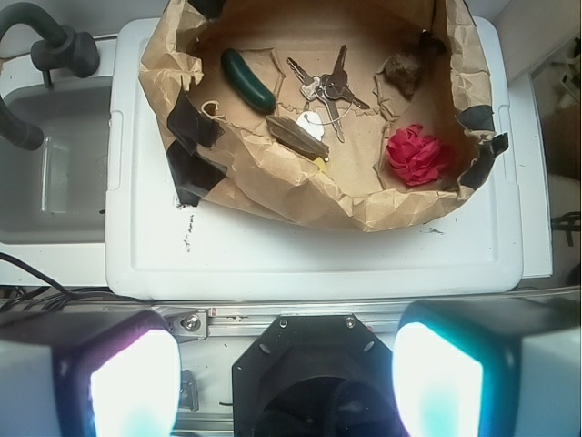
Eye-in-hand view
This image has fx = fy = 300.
In this photo, does the spot at (x=85, y=115) lie less than 0.26 m from the point the shot was taken from? (yes/no)
no
In this photo, does the pickle near (x=248, y=80) lie less than 0.2 m from the point the shot was taken from? (yes/no)
no
In this photo, does the keys near (x=326, y=89) lie less than 0.7 m from the point the shot was taken from? (yes/no)
yes
In this photo, does the spot at (x=524, y=115) lie less than 0.14 m from the point the shot was taken from? (yes/no)
no
In this photo, does the spot at (x=308, y=198) lie less than 0.41 m from the point the shot was taken from? (yes/no)
yes
In this photo, does the spot at (x=488, y=198) lie less than 0.22 m from the point the shot was taken from? (yes/no)
no
